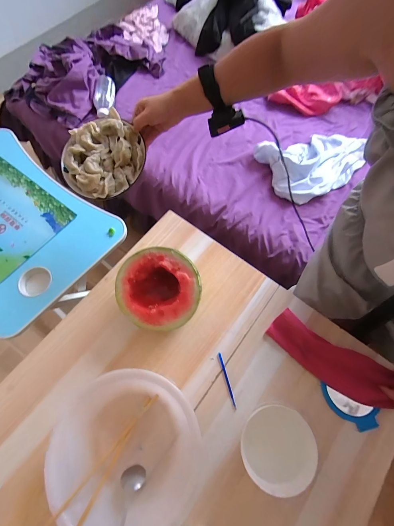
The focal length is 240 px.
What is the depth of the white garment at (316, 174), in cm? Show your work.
Opposite edges: (253, 157), (366, 141)
Physical size across the line of sight ≈ 36.5 cm
Size in the image = √((366 - 253)² + (157 - 141)²) = 114 px
Distance from the camera = focal length × physical size / size in the image = 240 × 36.5 / 114 = 76.8 cm
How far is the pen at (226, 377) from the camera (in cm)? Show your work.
Opposite edges: (218, 352), (236, 409)
Physical size across the line of sight ≈ 12.5 cm
Size in the image = √((236 - 218)² + (409 - 352)²) = 60 px
Distance from the camera = focal length × physical size / size in the image = 240 × 12.5 / 60 = 50.0 cm
